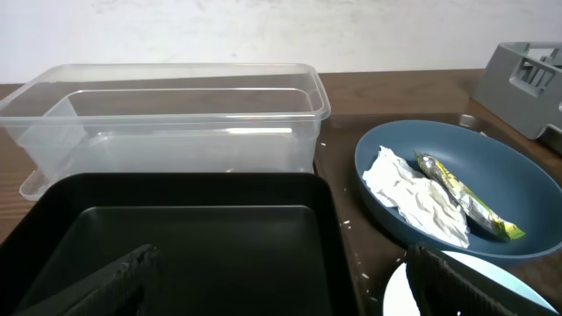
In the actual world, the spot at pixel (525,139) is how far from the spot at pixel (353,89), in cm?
28.7 centimeters
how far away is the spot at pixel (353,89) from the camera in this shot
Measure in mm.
555 millimeters
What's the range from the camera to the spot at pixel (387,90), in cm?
55.8 centimeters
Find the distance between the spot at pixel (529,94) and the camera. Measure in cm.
44.0 centimeters
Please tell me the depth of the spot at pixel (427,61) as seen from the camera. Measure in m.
0.636 meters
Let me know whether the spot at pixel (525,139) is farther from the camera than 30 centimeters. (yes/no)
Yes
